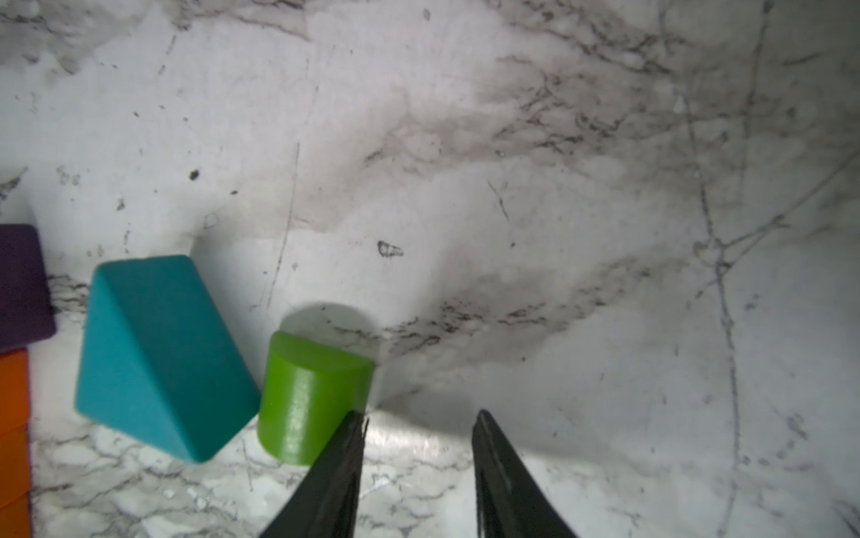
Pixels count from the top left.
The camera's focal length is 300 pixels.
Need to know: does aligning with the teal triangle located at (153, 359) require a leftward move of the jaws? yes
